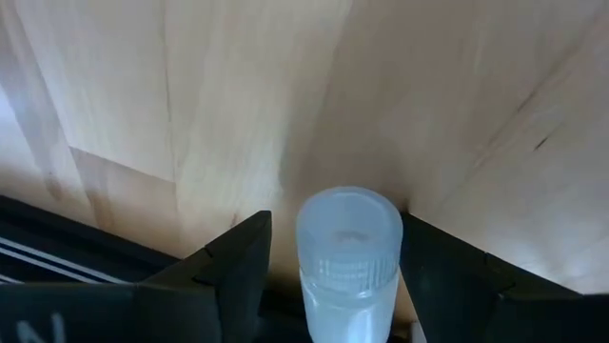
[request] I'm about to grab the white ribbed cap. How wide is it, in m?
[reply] around 0.033 m
